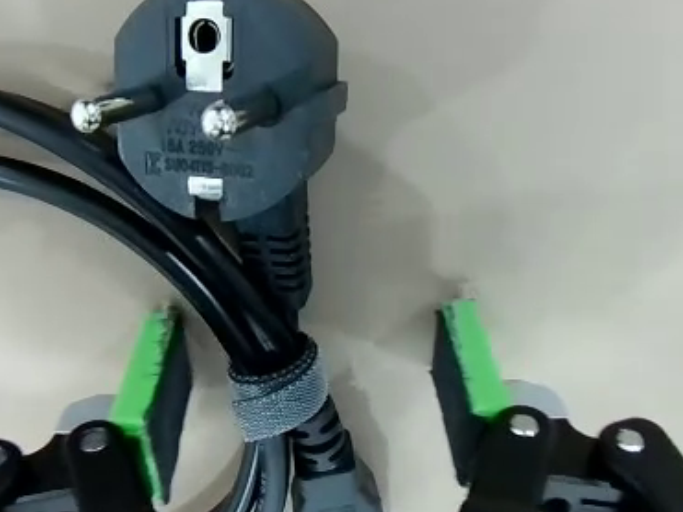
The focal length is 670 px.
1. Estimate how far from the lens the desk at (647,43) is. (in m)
around 0.13m
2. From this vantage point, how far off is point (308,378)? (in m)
around 0.13m
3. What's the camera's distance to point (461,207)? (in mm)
around 142mm
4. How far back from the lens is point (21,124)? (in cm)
around 12cm
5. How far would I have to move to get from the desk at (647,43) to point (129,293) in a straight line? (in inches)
around 5in
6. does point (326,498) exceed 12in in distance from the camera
no
